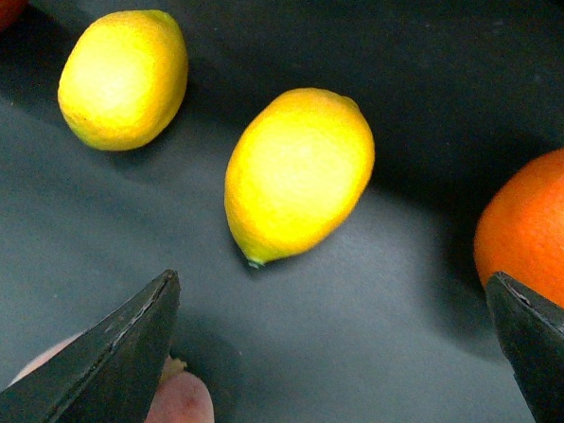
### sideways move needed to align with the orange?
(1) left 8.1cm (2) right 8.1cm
2

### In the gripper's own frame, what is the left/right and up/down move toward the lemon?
Left 0.8cm and up 0.4cm

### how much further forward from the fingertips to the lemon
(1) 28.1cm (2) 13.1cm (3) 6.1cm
3

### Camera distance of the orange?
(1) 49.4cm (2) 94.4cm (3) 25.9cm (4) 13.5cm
4

